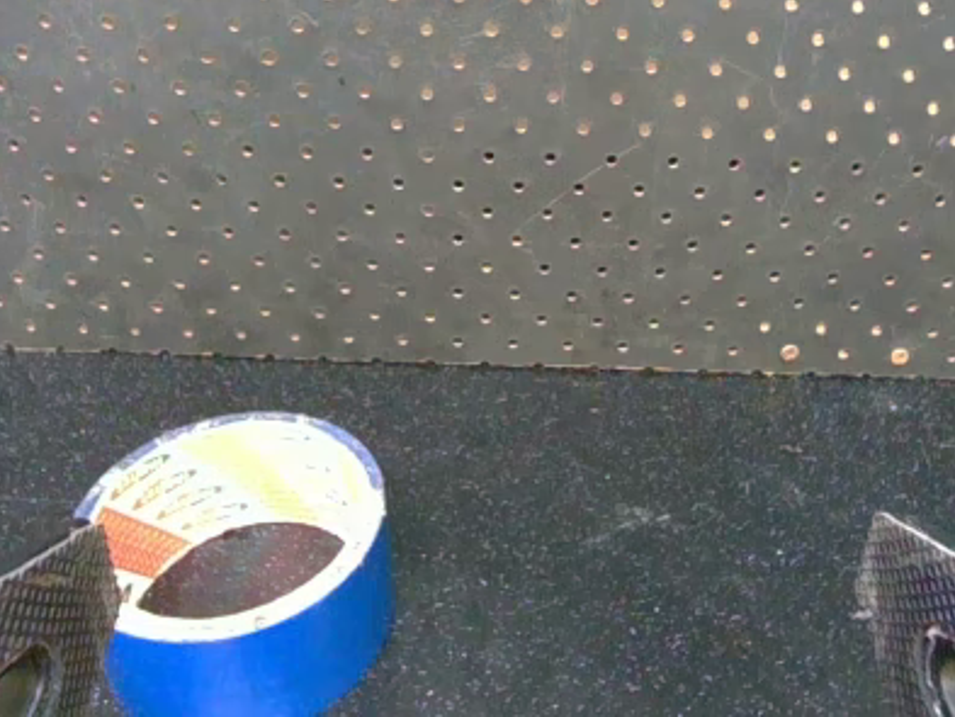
<question>If the gripper slid straight sideways into the tape roll near (253, 470), which side of the tape roll near (253, 470), as the camera sees it, would take the hit, left or right?</question>
<answer>right</answer>
<question>If the robot was trying to centre the pegboard near (652, 105), did its aim overshoot to the left?</question>
<answer>yes</answer>
